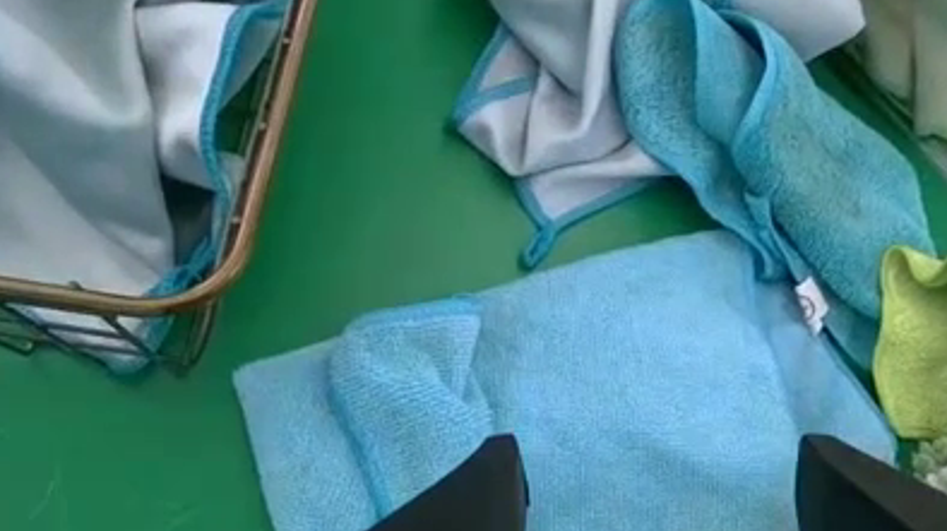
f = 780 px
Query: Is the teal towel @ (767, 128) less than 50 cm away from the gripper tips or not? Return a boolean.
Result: True
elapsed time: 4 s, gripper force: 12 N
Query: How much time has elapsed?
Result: 4 s
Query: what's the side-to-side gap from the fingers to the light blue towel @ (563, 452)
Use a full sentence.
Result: For the fingers to line up with the light blue towel @ (563, 452), the hand should shift 2 cm left.
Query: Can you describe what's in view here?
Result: Several cloths in shades of blue, grey and yellow-green lie on a green surface, some of them crumpled or folded over. At the upper left is a wire basket with a copper-coloured rim and a pale grey cloth inside. Two dark gripper fingers reach in from the bottom edge.
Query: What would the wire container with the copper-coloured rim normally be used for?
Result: Holding or storing things
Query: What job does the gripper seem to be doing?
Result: It seems to be handling or sorting cloths, perhaps to fold them or put them in a basket.
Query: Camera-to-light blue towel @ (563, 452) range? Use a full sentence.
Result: In camera coordinates, the light blue towel @ (563, 452) has a depth of 30 cm.
